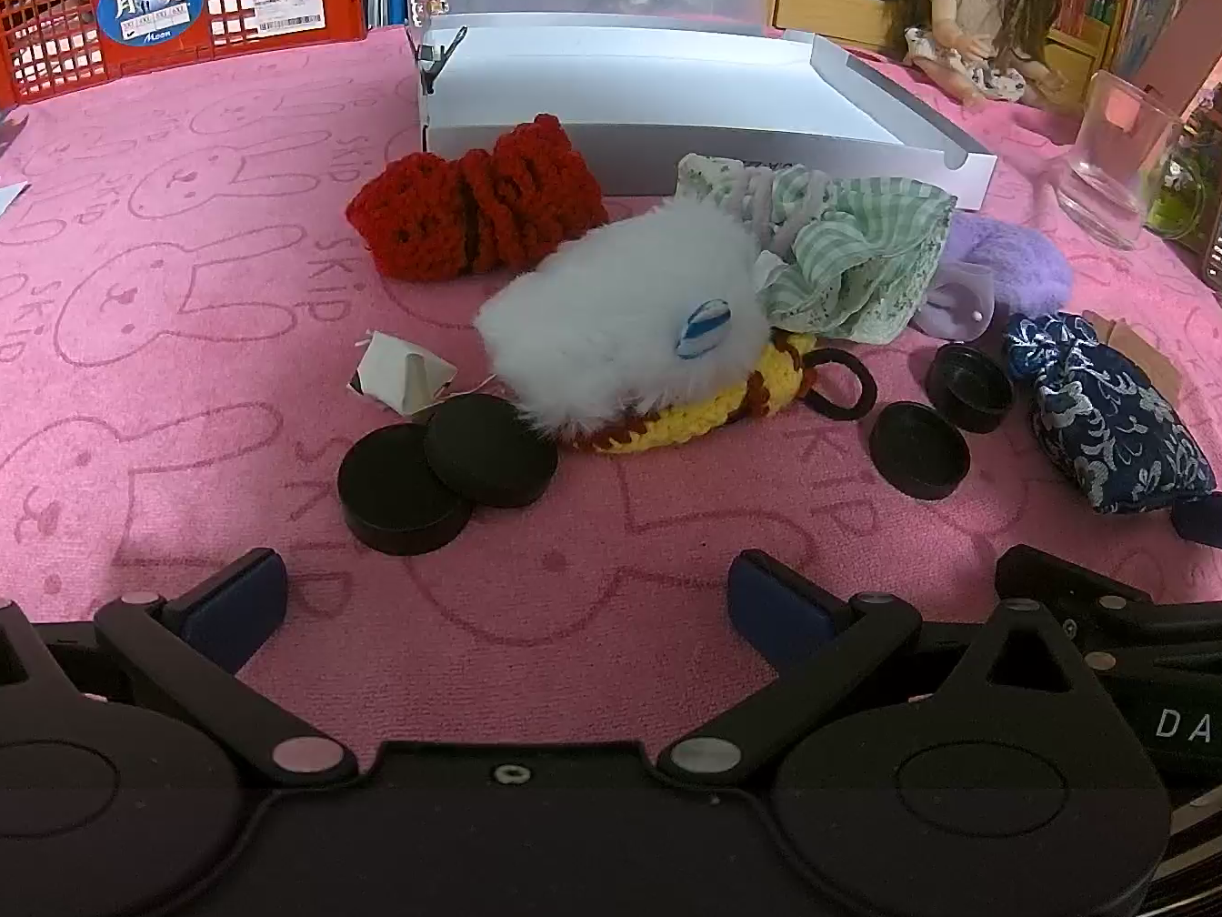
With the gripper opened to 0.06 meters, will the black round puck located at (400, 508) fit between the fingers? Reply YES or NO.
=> YES.
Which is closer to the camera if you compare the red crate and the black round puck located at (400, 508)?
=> The black round puck.
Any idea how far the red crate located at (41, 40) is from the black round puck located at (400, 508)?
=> Approx. 0.610 meters.
